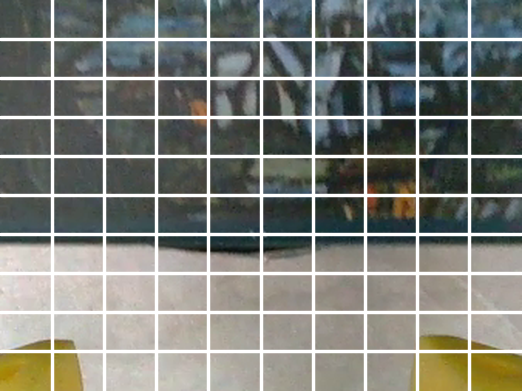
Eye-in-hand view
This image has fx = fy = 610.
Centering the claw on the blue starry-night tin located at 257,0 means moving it 0.00m to the right and 0.06m up.
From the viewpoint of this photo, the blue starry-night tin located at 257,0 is 0.07m away.
